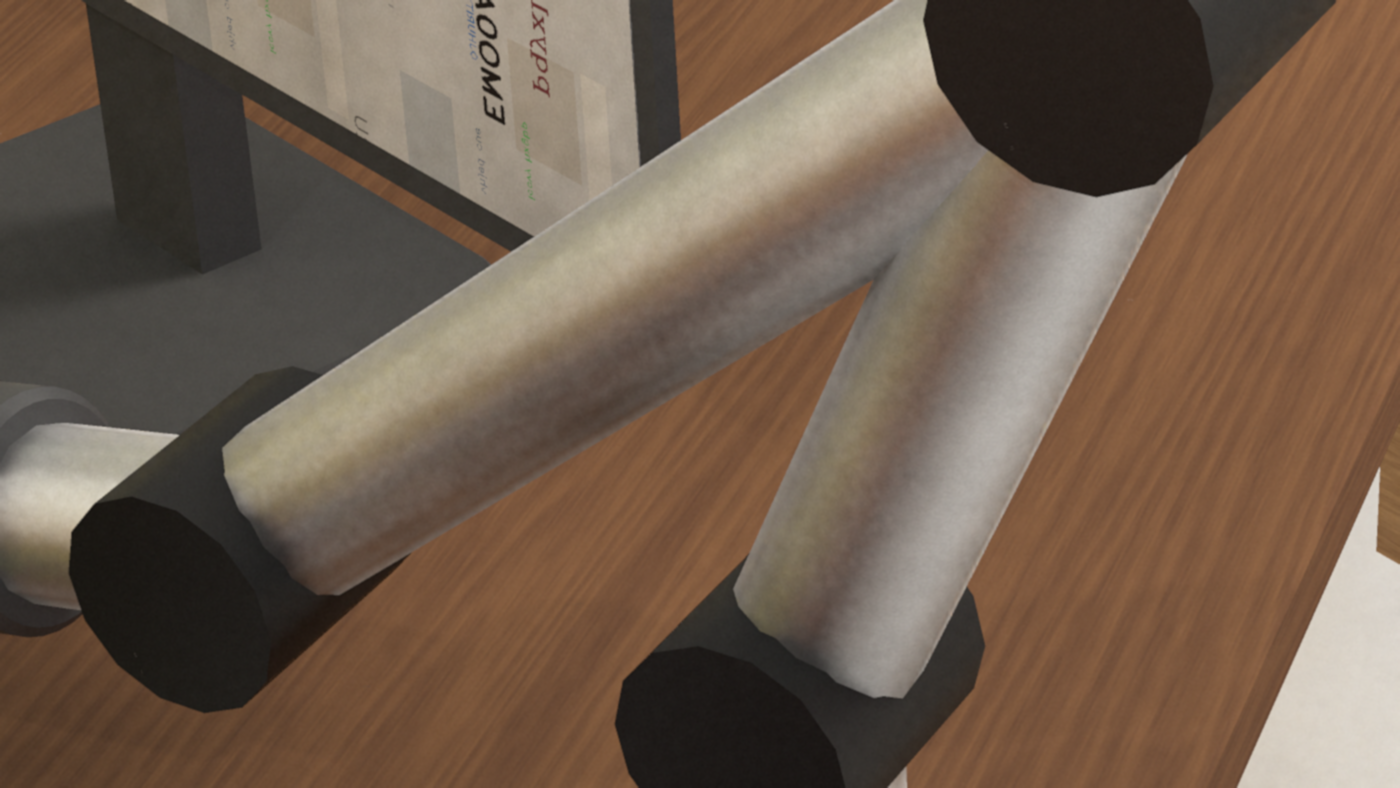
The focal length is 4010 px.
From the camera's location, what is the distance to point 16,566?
3.430 feet

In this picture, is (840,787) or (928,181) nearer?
(928,181)

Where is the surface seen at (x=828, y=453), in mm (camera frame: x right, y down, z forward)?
(29, 13, 891)

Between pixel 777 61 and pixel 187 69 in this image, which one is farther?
pixel 777 61

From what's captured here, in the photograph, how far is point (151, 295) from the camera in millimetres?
1387

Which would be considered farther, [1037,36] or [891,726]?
[891,726]

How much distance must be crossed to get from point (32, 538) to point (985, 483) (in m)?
0.28

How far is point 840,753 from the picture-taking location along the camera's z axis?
91.6cm

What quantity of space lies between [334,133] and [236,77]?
0.06 m

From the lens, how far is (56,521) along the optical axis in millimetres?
1033

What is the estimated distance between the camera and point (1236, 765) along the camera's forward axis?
1178 mm

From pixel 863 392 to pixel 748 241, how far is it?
0.140ft

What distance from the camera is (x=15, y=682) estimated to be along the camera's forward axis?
1.21m

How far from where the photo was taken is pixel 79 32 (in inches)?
62.46

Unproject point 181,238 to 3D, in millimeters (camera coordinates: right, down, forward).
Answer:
(-181, -54, 1400)

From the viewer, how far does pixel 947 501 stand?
0.88 m

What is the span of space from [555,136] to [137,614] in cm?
22.3

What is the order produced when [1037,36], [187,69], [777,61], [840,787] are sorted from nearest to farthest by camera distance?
[1037,36]
[840,787]
[187,69]
[777,61]

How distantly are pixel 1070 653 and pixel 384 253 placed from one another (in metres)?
0.33

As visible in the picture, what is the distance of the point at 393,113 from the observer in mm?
1231

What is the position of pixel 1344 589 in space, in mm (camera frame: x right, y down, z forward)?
(429, 130, 2669)

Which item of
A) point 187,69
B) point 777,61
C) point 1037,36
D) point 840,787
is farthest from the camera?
point 777,61

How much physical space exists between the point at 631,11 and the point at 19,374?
1.092 ft
